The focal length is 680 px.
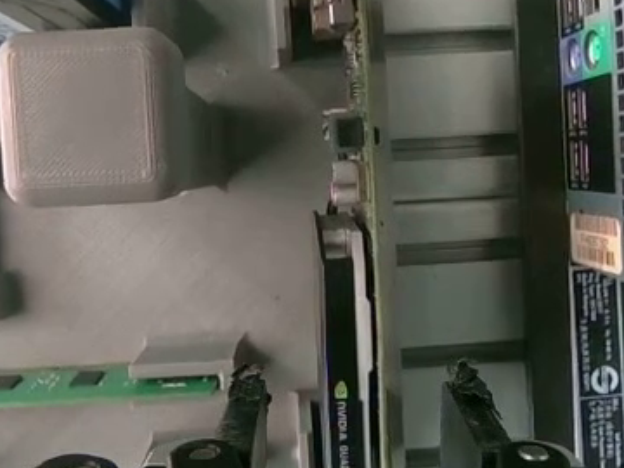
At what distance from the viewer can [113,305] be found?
25.5cm

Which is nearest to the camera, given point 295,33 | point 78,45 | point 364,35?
point 78,45

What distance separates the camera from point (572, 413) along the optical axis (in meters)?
0.250

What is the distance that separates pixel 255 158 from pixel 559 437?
0.494ft

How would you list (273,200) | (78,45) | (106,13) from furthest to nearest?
(273,200) → (106,13) → (78,45)

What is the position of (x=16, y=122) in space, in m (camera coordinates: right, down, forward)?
(-0.048, -0.018, 0.110)

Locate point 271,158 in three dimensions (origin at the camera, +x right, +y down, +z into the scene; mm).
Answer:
(-15, -28, 251)

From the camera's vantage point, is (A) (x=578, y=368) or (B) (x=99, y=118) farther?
(A) (x=578, y=368)

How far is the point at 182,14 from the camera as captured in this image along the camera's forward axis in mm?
246

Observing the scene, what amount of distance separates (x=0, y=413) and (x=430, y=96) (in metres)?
0.199

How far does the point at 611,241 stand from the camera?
20.8 centimetres

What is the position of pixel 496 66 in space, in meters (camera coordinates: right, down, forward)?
(0.070, -0.063, 0.253)

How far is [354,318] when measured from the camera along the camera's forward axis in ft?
0.586

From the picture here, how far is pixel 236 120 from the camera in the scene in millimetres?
249

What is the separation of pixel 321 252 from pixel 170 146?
0.074 m

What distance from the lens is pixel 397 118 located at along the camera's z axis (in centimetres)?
25.5

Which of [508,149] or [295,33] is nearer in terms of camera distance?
[295,33]

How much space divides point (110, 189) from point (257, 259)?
0.145 metres

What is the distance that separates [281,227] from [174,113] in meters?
0.142

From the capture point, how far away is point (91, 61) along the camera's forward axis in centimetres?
10.8

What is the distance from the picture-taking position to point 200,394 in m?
0.230

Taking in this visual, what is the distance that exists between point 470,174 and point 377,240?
0.313ft

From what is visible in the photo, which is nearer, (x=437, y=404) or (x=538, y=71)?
(x=538, y=71)
